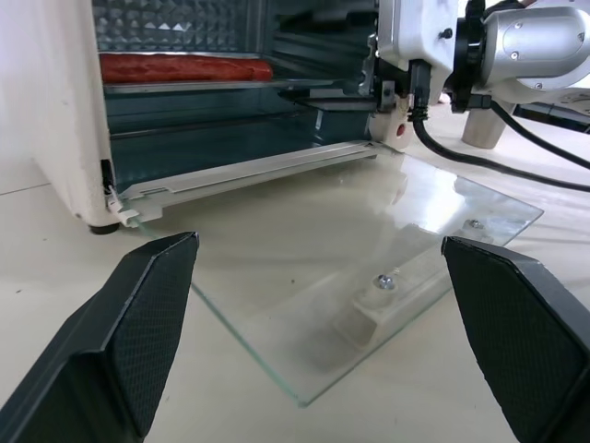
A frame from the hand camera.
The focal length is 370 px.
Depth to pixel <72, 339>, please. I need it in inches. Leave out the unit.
2.3
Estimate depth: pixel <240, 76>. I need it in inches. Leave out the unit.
11.4
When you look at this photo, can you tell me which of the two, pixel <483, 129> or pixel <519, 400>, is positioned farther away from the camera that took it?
pixel <483, 129>
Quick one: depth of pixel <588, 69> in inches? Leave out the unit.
8.9
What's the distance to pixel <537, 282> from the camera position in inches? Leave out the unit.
2.7
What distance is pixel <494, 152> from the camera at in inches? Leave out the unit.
19.6
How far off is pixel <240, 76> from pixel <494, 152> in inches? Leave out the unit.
15.0
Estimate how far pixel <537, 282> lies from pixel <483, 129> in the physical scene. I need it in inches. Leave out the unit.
19.9
